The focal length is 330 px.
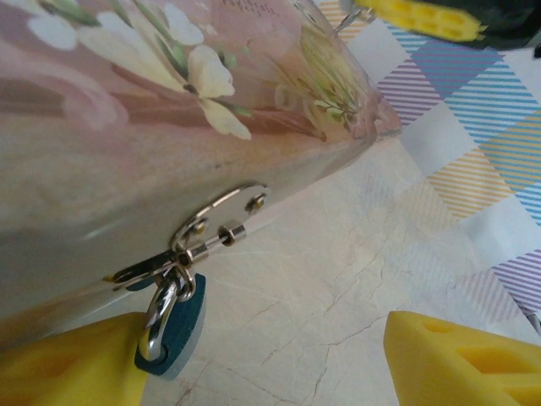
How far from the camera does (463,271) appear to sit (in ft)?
1.252

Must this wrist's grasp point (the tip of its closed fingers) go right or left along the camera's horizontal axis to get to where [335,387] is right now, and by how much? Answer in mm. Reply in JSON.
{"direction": "right", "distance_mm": 32}

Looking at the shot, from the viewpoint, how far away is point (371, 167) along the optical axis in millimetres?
351

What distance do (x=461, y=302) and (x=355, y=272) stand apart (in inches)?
6.88

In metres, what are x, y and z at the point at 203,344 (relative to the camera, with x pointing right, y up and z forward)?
(-0.023, -0.052, 0.123)

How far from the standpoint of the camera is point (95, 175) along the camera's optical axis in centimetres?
4.1

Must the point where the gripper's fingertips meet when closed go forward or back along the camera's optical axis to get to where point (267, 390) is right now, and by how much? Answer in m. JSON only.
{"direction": "forward", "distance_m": 0.038}

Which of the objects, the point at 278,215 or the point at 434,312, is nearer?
the point at 278,215

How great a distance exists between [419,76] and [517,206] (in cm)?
24.8

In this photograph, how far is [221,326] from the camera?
0.132 meters

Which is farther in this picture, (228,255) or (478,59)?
(478,59)

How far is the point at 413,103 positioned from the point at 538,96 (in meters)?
0.160

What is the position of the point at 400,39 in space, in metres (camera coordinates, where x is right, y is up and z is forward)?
(0.217, 0.265, 0.529)

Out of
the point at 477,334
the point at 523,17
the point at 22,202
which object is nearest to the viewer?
the point at 22,202

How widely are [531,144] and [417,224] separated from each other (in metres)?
0.266

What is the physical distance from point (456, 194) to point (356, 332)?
17.30 inches

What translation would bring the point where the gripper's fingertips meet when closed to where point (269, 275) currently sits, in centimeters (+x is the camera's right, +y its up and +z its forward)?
(0.1, 0.0, 7.3)

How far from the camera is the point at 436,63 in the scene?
0.509 m

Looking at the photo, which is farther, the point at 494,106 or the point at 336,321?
the point at 494,106

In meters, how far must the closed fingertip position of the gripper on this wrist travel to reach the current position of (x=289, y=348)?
0.065

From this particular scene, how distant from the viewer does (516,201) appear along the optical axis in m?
0.492

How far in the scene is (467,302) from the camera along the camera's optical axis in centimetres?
33.4

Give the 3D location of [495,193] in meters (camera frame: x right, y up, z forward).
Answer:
(0.353, 0.017, 0.503)

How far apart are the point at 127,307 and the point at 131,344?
3.6cm

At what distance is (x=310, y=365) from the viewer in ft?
0.501

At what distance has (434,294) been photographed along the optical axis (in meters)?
0.290

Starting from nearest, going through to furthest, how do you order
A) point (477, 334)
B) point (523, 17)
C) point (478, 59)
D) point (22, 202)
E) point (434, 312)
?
point (22, 202), point (477, 334), point (523, 17), point (434, 312), point (478, 59)
